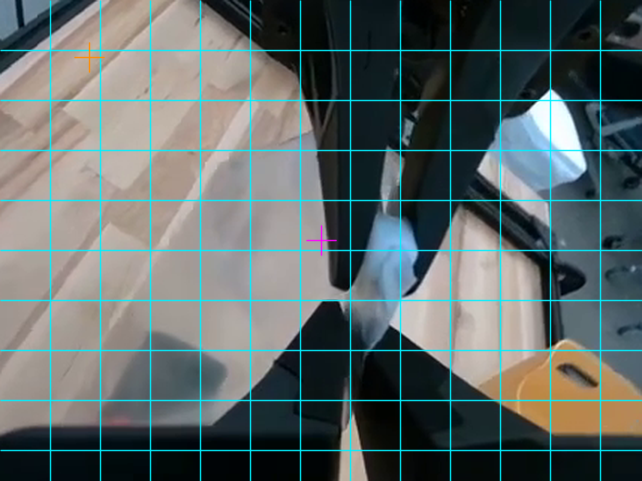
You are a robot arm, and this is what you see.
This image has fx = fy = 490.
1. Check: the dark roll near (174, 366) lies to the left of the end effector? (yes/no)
yes
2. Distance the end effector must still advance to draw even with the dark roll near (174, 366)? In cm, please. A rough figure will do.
Around 23 cm to go.
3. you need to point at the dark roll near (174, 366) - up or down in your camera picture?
Move down in the image.
